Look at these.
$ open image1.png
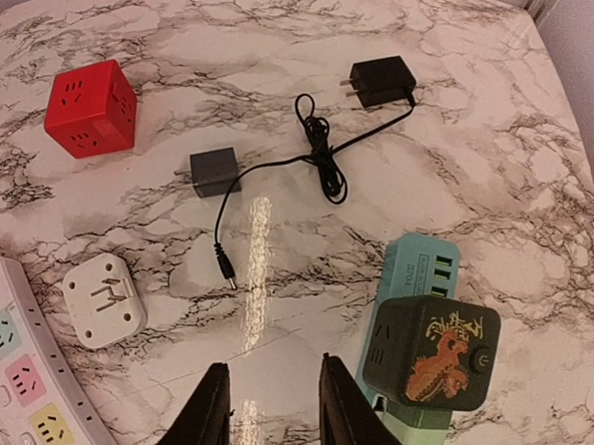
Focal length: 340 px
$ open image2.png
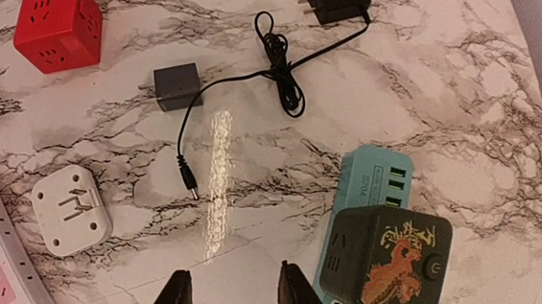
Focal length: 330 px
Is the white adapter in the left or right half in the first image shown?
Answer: left
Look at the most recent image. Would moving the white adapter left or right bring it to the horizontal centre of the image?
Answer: right
